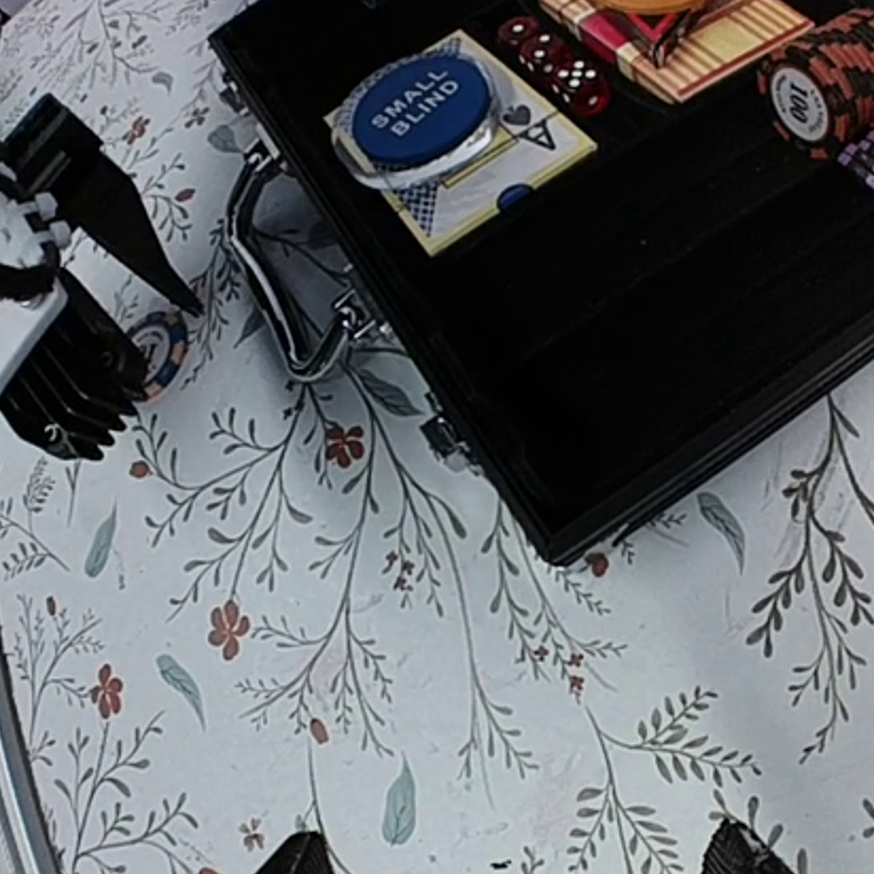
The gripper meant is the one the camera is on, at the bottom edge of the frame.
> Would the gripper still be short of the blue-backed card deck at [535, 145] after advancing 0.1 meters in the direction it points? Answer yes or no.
Yes
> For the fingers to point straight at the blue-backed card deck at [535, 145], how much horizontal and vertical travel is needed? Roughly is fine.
Right by 0.01 meters, up by 0.10 meters
